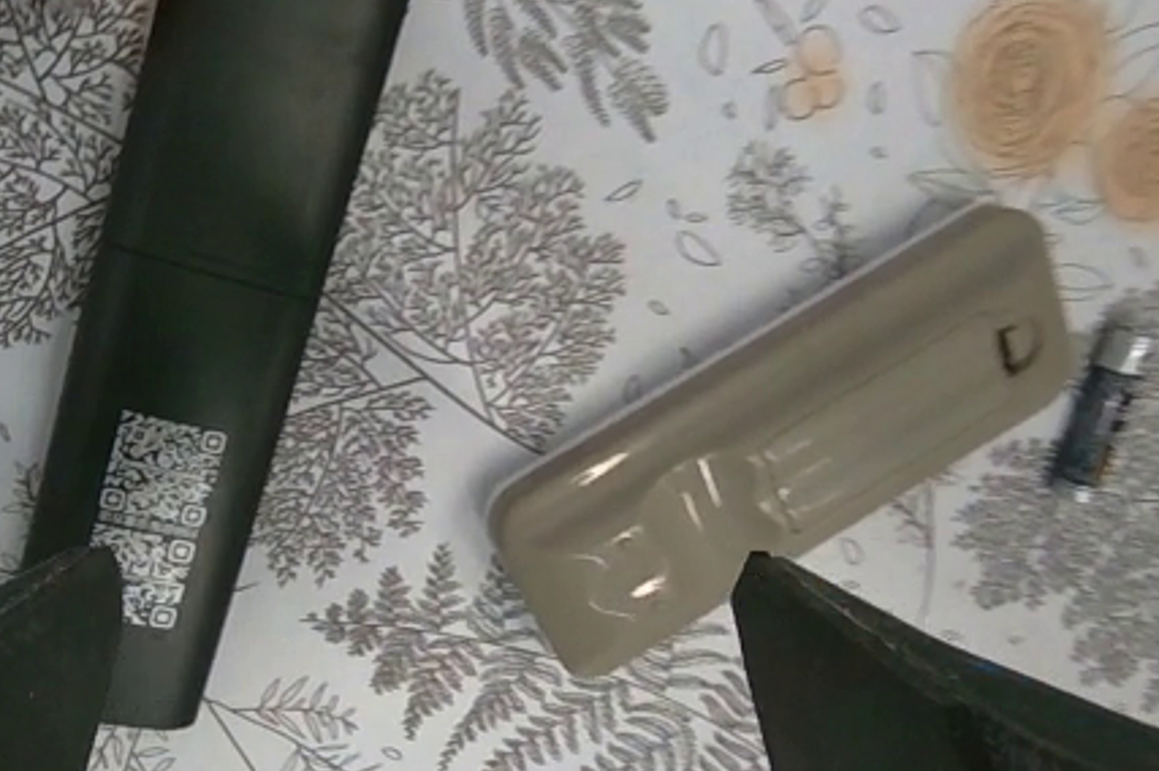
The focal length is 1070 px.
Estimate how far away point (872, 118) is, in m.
0.218
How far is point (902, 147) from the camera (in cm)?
22.2
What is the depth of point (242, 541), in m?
0.202
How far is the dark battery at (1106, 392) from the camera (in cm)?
25.0
